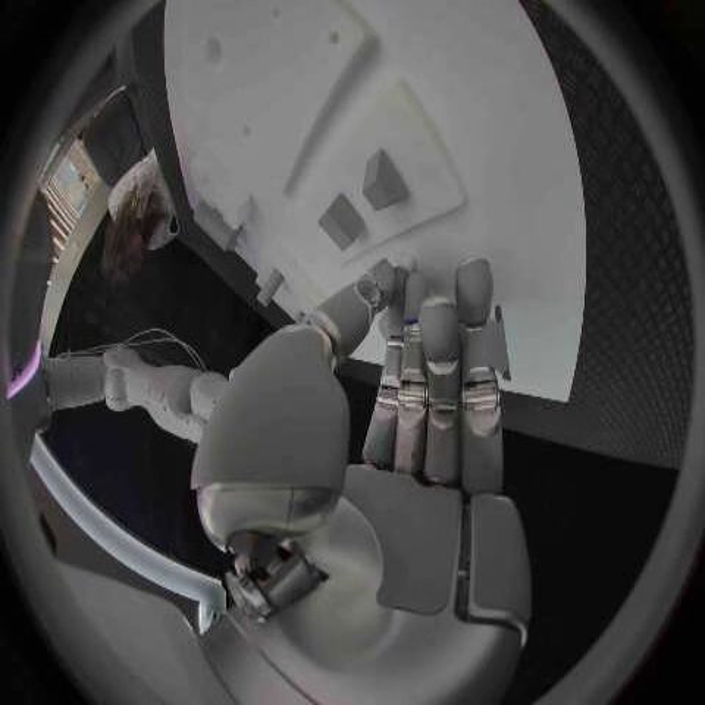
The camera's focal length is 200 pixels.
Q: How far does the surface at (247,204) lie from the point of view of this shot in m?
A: Approx. 0.152 m.
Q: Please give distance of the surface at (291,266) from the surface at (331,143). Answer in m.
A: Approx. 0.144 m.
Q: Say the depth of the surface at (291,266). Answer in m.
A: Approx. 0.214 m.
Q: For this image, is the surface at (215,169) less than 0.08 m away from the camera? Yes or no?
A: No.
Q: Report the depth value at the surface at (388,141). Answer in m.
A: Approx. 0.067 m.
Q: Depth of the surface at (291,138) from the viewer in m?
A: Approx. 0.087 m.
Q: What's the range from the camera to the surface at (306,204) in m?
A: Approx. 0.126 m.
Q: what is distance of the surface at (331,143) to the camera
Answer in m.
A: Approx. 0.083 m.
